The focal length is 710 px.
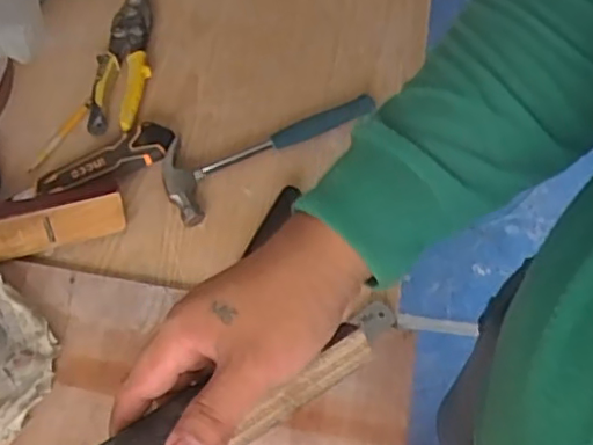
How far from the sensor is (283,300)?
31.7 centimetres

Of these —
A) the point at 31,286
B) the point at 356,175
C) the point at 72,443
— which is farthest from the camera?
the point at 31,286

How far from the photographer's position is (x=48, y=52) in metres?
0.778

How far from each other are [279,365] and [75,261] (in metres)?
0.448

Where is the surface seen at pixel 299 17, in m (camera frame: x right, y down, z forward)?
(0.002, -0.246, 0.861)

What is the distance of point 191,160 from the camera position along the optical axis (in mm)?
778

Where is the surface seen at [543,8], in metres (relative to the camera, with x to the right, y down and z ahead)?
(0.114, -0.099, 0.343)

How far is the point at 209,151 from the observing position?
0.785 meters

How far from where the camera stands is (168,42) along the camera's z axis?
2.751ft

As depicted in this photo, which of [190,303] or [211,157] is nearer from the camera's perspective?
[190,303]

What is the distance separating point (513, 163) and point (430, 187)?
0.044 m

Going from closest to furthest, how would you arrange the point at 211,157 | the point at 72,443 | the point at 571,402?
the point at 571,402
the point at 72,443
the point at 211,157

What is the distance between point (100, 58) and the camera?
0.810 meters

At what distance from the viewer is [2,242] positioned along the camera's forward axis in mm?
667

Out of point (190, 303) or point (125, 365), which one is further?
point (125, 365)

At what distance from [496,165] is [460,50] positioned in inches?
2.23

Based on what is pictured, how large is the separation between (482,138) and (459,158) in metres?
0.014

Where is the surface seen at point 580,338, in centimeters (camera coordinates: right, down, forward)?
(10.7, 4.4, 28.0)

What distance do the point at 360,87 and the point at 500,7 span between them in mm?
489

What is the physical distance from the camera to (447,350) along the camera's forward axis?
1.342m

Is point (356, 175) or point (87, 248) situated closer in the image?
point (356, 175)

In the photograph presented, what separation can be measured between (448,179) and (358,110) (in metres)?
0.462

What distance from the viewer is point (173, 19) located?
863mm
